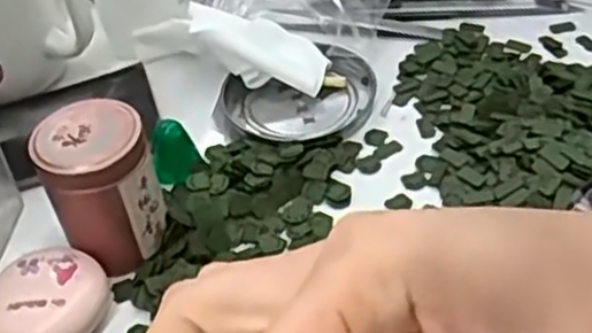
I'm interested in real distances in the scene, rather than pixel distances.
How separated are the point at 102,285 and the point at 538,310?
21.8 cm

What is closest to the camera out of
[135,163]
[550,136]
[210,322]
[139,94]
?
[210,322]

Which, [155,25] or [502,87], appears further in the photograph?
[155,25]

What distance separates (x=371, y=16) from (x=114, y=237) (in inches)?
7.87

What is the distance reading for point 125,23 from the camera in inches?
18.32

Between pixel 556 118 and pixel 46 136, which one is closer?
pixel 46 136

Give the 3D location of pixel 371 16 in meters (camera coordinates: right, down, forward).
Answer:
(0.043, -0.085, 0.460)

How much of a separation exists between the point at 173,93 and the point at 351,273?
332 millimetres

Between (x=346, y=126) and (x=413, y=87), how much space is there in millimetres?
47

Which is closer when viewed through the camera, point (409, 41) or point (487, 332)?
point (487, 332)

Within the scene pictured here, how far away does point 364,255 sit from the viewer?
0.166m

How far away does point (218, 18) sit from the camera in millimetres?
453

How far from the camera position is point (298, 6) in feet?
1.493

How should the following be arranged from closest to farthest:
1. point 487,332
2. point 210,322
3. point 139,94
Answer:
point 487,332 → point 210,322 → point 139,94

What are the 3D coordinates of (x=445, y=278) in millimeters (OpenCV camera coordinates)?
(30, 22, 161)

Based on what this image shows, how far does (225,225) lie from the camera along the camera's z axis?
365mm

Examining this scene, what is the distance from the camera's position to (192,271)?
1.141ft

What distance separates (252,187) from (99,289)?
0.274 ft

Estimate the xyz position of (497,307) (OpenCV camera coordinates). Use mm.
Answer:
(40, 28, 160)

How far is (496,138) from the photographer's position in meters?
0.381

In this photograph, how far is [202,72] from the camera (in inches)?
18.48

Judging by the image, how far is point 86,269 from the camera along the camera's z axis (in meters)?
0.334

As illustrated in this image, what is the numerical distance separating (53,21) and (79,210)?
149mm
